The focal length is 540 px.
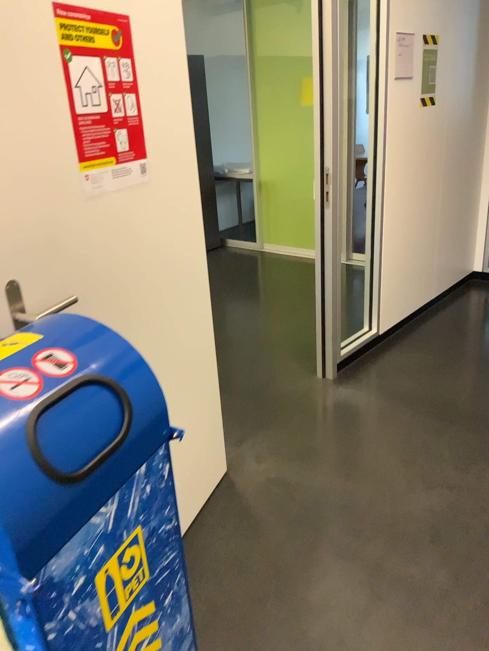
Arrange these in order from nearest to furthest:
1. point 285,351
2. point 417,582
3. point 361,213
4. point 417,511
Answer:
point 417,582
point 417,511
point 361,213
point 285,351

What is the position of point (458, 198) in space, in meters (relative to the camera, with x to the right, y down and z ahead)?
(1.49, -0.83, 3.78)

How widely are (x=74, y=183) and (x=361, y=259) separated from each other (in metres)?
2.16

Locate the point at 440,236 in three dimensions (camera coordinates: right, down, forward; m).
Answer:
(1.35, -0.56, 3.71)

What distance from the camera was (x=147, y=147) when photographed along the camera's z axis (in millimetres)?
1555

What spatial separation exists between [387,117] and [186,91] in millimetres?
1599

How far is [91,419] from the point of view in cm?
87

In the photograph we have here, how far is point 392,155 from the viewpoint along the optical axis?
3.01m

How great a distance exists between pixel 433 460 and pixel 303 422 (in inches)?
24.1

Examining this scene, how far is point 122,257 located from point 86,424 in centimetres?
71

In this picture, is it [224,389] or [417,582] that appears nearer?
[417,582]

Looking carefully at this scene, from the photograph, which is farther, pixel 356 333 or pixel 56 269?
pixel 356 333

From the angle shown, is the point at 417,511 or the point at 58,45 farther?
the point at 417,511

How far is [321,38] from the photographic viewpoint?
237 centimetres

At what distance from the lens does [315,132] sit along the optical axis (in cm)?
251

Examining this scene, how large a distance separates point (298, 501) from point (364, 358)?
1.30 meters

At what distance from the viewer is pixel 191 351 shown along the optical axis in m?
1.91

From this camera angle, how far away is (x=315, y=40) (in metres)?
2.38

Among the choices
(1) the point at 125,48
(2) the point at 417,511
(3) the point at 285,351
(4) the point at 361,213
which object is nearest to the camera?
(1) the point at 125,48

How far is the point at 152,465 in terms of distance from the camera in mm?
1013

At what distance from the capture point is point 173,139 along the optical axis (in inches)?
65.5

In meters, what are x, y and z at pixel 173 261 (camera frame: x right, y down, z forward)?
(-0.22, -0.18, 1.74)

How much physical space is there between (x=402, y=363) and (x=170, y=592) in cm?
225
